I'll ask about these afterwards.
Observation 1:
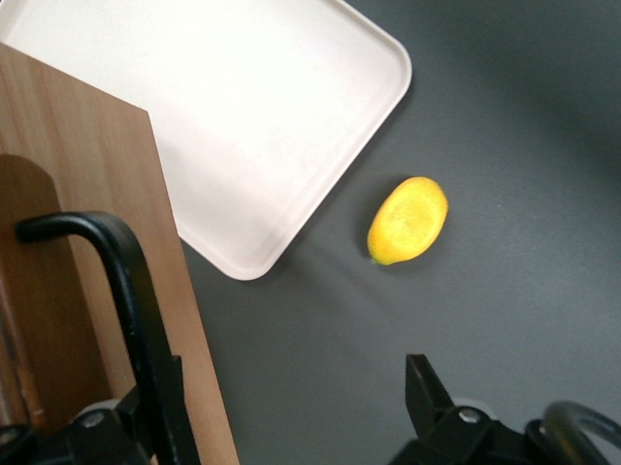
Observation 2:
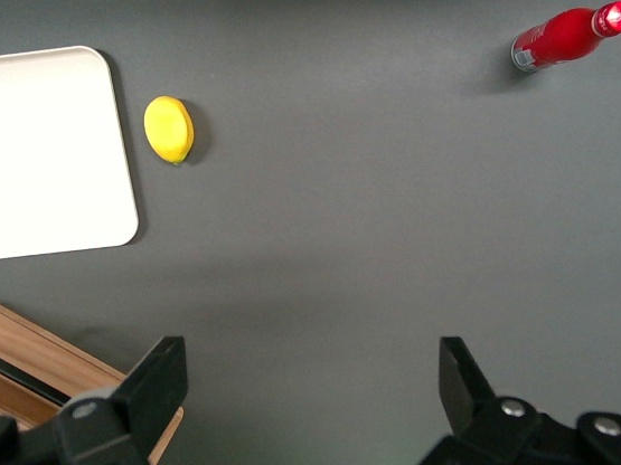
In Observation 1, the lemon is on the right.
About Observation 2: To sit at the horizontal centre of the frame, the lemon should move right.
